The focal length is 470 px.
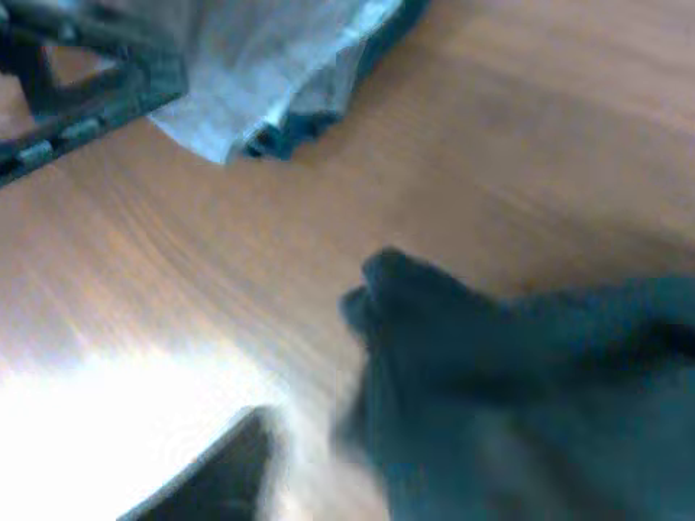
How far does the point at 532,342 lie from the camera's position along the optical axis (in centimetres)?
27.1

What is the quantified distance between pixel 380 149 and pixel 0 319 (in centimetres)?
43.0

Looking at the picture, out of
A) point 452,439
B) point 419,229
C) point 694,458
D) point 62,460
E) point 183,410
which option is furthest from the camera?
point 62,460

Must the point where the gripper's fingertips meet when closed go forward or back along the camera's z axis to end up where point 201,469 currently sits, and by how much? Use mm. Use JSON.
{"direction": "back", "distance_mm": 27}

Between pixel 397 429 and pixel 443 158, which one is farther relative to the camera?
pixel 443 158

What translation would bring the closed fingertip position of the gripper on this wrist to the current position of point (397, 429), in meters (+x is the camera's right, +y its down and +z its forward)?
(0.025, 0.069, 0.193)

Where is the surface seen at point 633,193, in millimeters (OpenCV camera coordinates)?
(173, -41, 272)

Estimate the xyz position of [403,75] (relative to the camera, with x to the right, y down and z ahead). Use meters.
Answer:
(0.045, -0.147, 0.371)

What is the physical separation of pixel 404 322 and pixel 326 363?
0.06 m

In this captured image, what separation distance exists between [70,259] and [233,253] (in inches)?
7.97

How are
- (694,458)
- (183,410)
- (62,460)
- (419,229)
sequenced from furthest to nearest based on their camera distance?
1. (62,460)
2. (183,410)
3. (419,229)
4. (694,458)

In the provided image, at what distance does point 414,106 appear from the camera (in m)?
0.36

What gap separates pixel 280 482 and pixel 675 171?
1.043ft

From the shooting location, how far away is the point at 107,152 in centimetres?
50.6

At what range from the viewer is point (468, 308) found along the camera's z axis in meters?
0.29

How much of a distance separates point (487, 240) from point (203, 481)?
0.27 meters

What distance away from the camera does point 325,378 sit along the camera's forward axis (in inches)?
12.80

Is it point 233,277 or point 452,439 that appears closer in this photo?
point 452,439

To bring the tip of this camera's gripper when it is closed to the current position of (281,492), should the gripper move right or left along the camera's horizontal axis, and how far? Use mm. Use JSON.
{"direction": "left", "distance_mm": 49}

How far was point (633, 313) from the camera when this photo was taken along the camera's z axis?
0.25 meters

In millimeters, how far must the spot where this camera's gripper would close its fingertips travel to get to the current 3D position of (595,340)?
209

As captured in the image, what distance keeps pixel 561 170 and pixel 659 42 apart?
0.347 feet

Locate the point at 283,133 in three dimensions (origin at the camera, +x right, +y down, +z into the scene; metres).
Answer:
(-0.051, -0.102, 0.381)

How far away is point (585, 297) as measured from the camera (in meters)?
0.27

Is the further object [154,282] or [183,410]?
[154,282]

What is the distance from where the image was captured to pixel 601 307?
0.26m

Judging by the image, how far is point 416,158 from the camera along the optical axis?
344 mm
